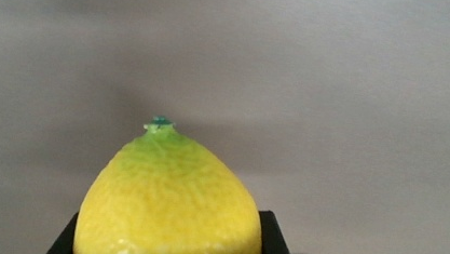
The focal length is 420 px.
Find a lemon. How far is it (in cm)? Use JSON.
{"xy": [167, 245], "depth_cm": 10.4}
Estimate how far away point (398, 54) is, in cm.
21.6
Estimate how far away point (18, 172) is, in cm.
24.6
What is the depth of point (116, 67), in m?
0.225
